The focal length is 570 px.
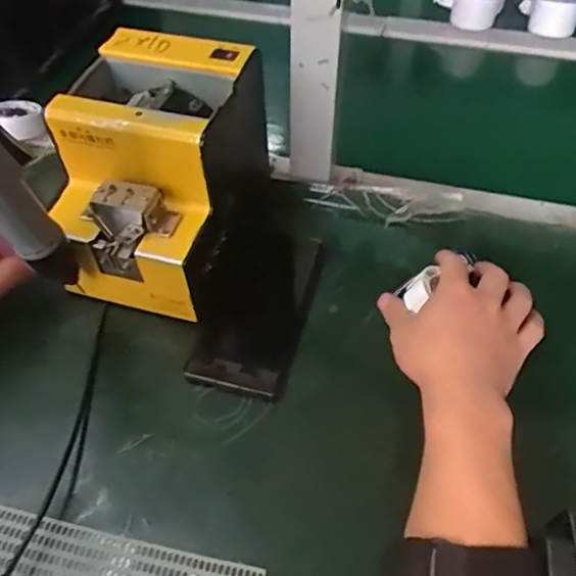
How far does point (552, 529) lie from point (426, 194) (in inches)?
12.25

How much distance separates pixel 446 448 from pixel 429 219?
255 millimetres

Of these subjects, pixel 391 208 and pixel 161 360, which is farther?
pixel 391 208

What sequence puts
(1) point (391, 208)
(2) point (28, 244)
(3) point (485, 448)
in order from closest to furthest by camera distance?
(3) point (485, 448)
(2) point (28, 244)
(1) point (391, 208)

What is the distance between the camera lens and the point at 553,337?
1.441 ft

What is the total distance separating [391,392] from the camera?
472mm

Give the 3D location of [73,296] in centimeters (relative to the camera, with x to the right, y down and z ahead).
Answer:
(-17.4, 0.7, 46.1)

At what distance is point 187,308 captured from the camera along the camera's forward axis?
0.455m

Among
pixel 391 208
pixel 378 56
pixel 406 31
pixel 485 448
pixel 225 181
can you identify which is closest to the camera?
pixel 485 448

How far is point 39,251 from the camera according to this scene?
1.277ft

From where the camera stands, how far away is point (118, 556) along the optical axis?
1.166ft

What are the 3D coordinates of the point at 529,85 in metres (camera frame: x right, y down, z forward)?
(0.338, -0.284, 0.797)

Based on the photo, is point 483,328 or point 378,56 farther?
point 378,56

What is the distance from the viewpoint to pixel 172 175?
1.597 ft

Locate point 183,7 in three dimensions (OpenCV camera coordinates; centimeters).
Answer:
(-16.4, -44.0, 89.4)

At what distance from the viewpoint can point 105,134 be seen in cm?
41.8

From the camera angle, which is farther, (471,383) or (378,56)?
(378,56)

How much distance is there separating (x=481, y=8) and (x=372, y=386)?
0.567 m

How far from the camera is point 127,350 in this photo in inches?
18.30

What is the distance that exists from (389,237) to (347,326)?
0.356 ft

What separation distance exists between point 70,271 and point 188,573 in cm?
24.0

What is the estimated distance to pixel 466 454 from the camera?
33.0 centimetres

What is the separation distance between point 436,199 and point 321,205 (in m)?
0.108
